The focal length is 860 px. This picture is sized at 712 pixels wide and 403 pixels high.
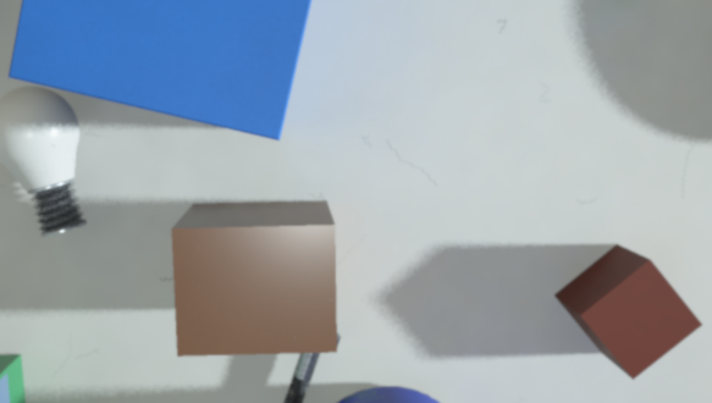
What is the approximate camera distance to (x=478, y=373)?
273mm

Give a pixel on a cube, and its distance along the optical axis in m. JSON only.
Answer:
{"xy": [628, 309], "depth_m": 0.248}

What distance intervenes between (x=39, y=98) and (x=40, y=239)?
48mm

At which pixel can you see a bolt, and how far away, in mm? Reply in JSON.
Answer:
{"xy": [298, 390], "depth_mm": 260}

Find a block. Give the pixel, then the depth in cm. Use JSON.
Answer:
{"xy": [255, 279], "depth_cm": 21.5}

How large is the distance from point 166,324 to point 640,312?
14.0cm

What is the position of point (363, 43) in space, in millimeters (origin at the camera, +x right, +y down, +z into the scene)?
(2, -47, 258)

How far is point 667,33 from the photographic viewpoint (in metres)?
0.264

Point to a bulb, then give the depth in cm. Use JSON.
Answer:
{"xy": [39, 152], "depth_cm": 23.1}

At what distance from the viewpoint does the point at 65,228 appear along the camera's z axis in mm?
239

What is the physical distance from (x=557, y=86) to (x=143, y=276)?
0.139m

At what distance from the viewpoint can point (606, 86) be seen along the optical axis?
26.5 centimetres

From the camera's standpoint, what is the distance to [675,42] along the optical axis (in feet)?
0.869

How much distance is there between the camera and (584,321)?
0.821ft

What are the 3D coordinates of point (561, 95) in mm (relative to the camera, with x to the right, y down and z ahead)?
(62, -32, 264)

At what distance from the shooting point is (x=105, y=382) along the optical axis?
265 mm

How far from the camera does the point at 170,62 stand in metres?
0.195
